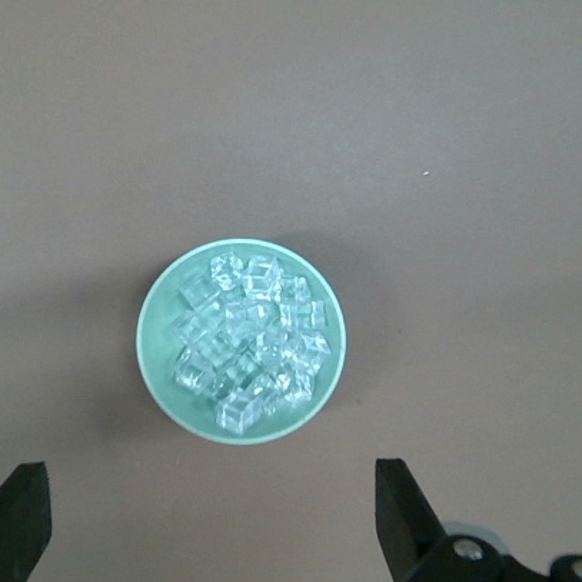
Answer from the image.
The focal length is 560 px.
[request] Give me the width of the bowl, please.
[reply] 5.3 inches.
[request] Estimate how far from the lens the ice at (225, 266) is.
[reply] 14.2 inches.
